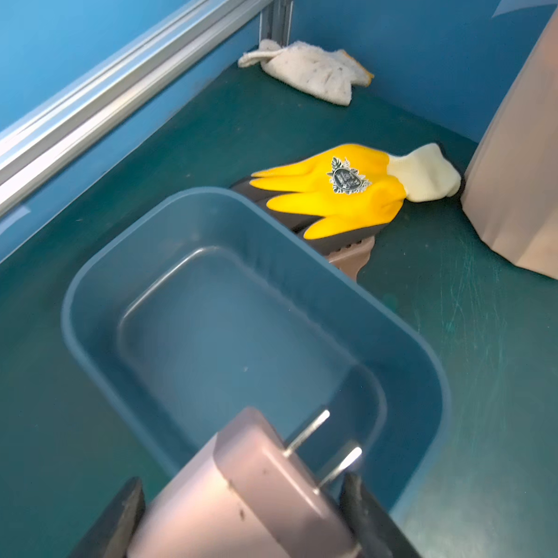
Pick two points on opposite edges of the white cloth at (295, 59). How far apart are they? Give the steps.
Physical size ≈ 14.2 cm
Edges: (259, 45), (360, 86)
Size in pixels = √((360 − 259)² + (86 − 45)²) = 109 px
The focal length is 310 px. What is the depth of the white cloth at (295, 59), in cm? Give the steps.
Depth = focal length × physical size ÷ size in pixels = 310 × 14.2 ÷ 109 = 40.4 cm
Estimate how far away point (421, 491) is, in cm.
21.9
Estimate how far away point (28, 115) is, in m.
0.258
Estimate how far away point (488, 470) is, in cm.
22.4
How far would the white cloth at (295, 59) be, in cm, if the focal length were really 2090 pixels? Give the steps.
Depth = focal length × physical size ÷ size in pixels = 2090 × 14.2 ÷ 109 = 272.3 cm
